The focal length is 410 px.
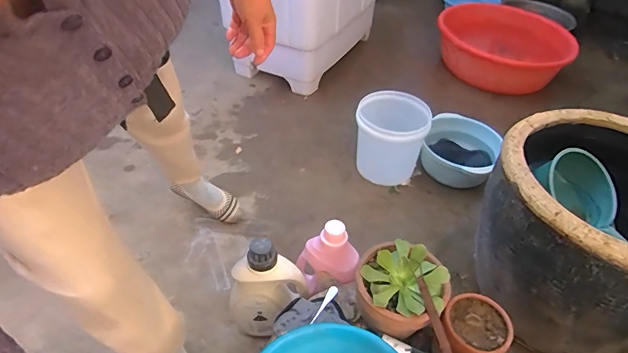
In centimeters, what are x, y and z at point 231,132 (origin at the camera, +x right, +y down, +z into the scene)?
(-33.2, -17.9, 168.8)

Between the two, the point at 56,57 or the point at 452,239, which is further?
the point at 452,239

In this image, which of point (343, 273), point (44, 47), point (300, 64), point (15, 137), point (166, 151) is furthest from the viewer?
point (300, 64)

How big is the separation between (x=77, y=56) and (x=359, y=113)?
3.719 feet

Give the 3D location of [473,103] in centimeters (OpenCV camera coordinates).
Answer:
(78.6, -35.8, 194.6)

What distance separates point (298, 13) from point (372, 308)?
119.3 centimetres

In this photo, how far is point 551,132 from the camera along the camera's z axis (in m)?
1.15

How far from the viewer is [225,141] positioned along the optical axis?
1.64m

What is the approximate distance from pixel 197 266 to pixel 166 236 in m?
0.17

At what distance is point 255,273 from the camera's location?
2.846 ft

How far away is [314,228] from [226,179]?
16.39 inches

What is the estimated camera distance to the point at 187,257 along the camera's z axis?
47.92 inches

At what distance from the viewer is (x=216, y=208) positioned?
4.167 feet

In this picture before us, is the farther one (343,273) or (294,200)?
(294,200)

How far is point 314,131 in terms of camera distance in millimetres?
1684

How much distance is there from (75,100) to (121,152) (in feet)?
4.43

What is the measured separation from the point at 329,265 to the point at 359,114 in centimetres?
60.8

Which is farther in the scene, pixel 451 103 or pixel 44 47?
pixel 451 103

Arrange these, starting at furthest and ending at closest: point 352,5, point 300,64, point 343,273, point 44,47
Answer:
point 352,5
point 300,64
point 343,273
point 44,47

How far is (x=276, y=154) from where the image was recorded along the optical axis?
159.2cm

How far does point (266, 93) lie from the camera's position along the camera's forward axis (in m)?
1.89

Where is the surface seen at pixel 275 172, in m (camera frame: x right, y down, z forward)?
(-0.139, -0.014, 1.511)

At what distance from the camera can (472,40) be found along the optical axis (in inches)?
76.01
